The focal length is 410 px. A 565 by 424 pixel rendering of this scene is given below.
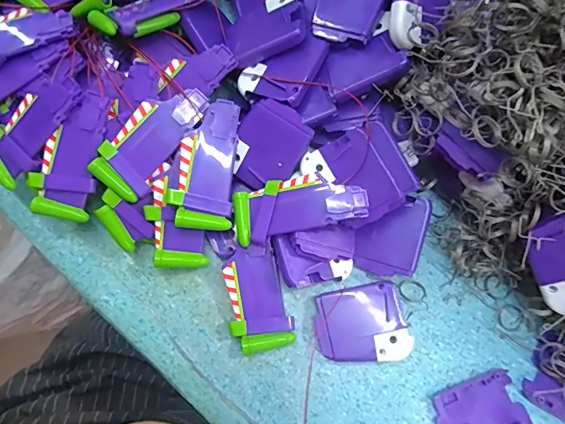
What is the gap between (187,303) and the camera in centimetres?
30.0

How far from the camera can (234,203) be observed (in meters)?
0.284

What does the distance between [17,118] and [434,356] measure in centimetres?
33.9

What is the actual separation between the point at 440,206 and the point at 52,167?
0.930 ft

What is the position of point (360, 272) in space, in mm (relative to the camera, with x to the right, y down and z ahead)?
(57, 44, 306)

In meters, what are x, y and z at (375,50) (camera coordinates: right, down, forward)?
(0.063, -0.111, 0.279)

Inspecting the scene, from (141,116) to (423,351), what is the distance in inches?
10.09

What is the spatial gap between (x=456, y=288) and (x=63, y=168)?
0.954 ft

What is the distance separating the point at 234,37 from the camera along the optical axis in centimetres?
31.5

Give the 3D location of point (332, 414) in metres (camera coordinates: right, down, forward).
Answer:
(0.034, 0.138, 0.285)

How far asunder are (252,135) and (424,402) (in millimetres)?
218

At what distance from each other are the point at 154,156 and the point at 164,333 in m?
0.127

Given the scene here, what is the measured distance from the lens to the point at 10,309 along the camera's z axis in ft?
2.121

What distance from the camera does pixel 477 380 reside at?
284mm

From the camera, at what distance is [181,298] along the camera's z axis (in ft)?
0.985

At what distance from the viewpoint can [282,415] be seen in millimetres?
284

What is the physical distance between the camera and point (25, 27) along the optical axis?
292 millimetres

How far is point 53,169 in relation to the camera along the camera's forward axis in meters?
0.279
